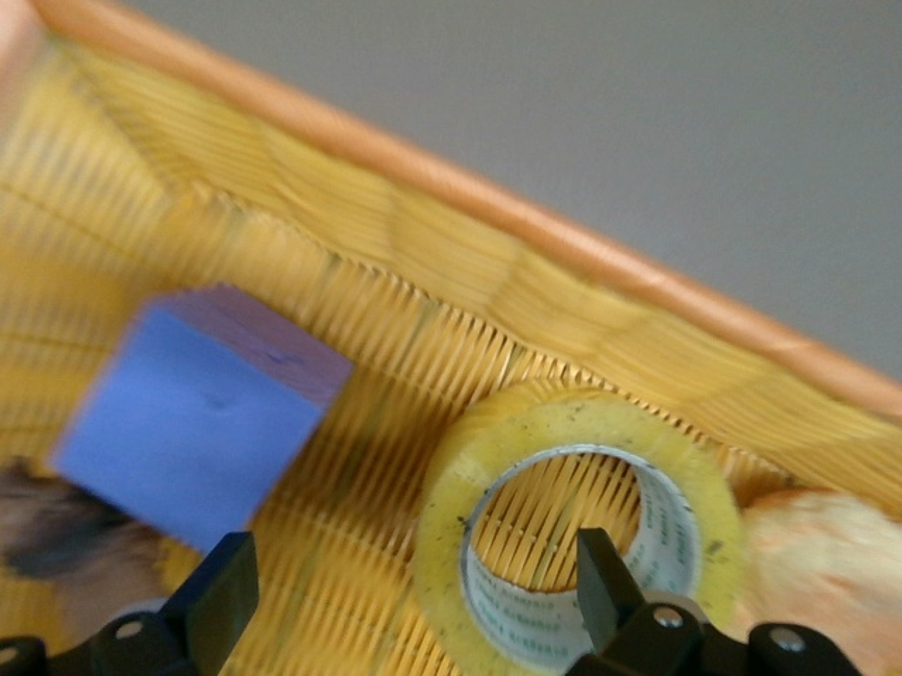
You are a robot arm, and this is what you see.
<question>Which side should I shove the purple cube located at x=198, y=409 from, right or left, so it slides out of the frame across the closer side edge?</question>
<answer>Right</answer>
<question>Would pulling the purple cube located at x=198, y=409 toward the tape located at x=451, y=493 mean dragging it to the right in the image?</question>
<answer>Yes</answer>
